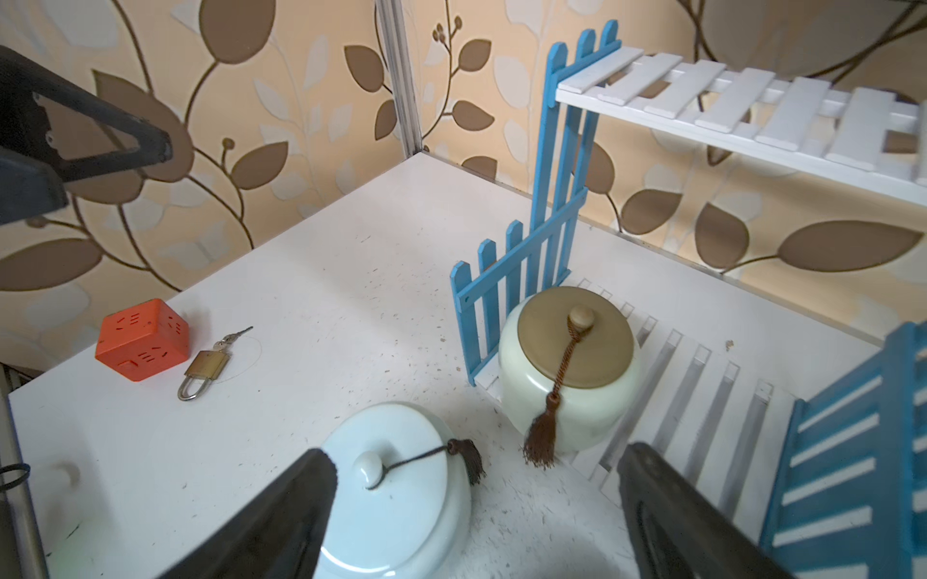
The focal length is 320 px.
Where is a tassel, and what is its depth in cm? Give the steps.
Location: (542, 433)
Edge pixels: (535, 465), (580, 305)
Size in pixels = sqrt((580 - 535)**2 + (465 - 305)**2) = 166 px
Real size ~ 14.7 cm
Distance from the camera = focal length * real size / size in pixels = 320 * 14.7 / 166 = 28.3 cm
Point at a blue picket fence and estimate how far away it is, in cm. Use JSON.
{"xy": [819, 553], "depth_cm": 22.0}
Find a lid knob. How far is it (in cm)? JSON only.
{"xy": [368, 465], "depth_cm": 21.9}
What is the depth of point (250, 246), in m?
0.620
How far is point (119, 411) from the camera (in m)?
0.379
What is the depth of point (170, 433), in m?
0.361
